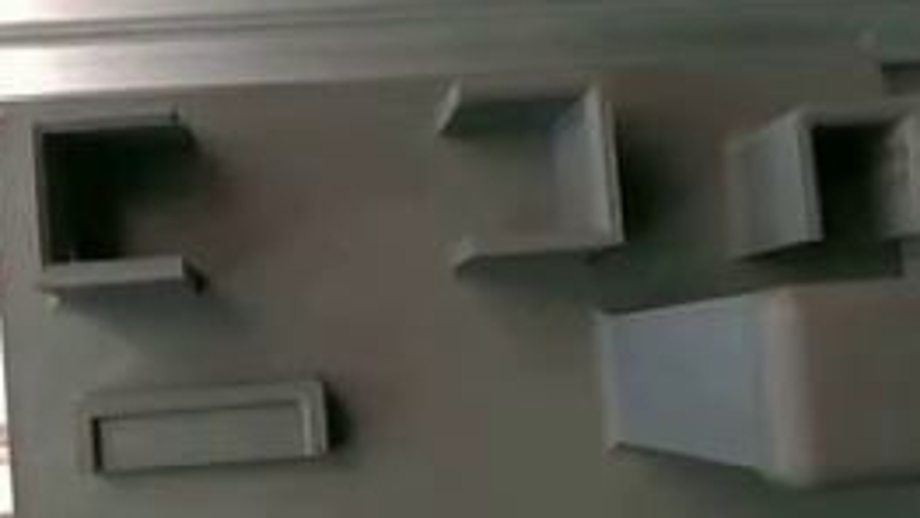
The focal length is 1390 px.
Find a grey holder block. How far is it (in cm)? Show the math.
Location: (806, 386)
Opposite edges: (779, 287), (796, 486)
Span in pixels = √((796 - 779)² + (486 - 287)²) = 200 px
Real span ≈ 2.8 cm
Distance = focal length × real span / span in pixels = 1390 × 2.8 / 200 = 19.5 cm
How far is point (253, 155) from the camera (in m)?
0.331
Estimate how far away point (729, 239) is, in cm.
33.3
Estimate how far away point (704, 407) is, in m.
0.245
